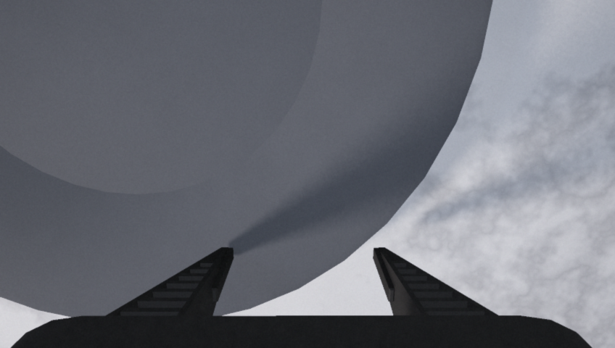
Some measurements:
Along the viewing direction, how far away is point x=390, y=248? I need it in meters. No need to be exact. approximately 0.17 meters
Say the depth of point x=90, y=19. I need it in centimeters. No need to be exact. approximately 14 centimeters
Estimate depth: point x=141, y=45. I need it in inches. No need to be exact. approximately 6 inches
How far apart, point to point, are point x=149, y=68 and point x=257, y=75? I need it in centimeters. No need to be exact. approximately 4 centimeters
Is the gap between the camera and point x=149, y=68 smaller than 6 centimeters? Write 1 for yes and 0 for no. 0
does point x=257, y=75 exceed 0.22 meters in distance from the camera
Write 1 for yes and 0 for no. 0
